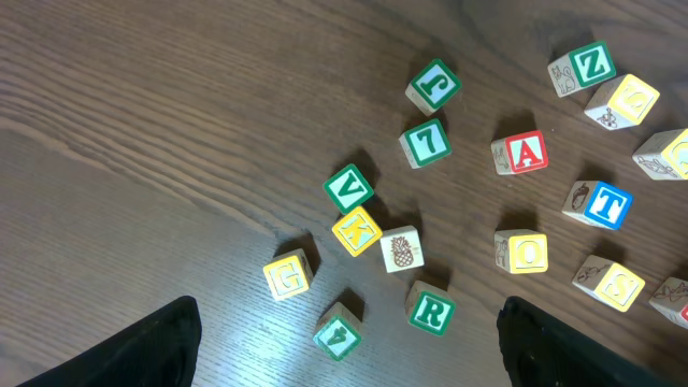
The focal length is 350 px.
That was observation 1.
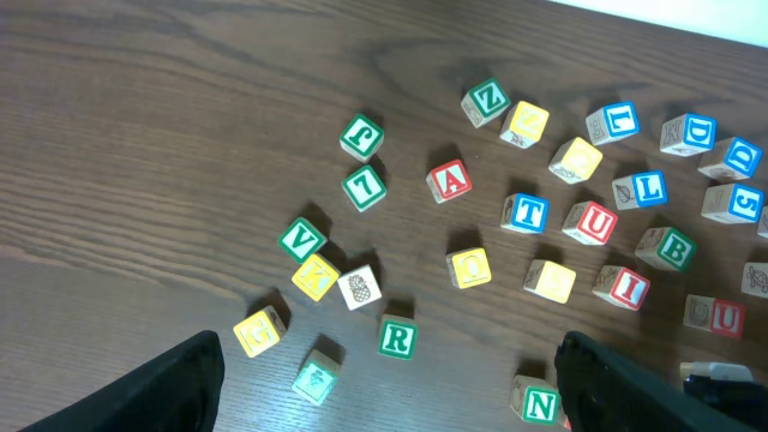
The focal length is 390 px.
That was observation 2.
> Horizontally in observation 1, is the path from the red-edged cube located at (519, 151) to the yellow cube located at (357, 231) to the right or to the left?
Left
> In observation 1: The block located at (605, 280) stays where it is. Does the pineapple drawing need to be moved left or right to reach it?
Right
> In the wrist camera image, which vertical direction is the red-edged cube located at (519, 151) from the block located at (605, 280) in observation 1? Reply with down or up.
Up
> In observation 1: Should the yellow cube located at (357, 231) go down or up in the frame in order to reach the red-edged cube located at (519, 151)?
Up
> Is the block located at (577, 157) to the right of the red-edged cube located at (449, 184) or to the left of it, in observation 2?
Right
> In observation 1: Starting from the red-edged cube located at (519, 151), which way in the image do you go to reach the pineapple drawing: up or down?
Down
